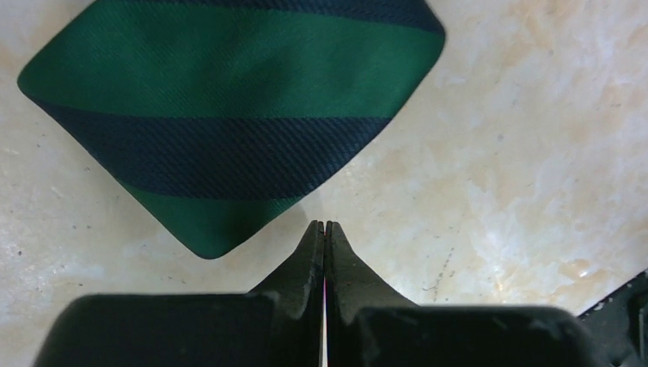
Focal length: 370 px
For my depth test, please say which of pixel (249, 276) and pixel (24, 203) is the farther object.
Pixel (249, 276)

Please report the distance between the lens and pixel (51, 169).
12.4cm

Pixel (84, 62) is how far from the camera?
8.9cm

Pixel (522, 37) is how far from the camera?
18.1cm

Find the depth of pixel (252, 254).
15.9cm

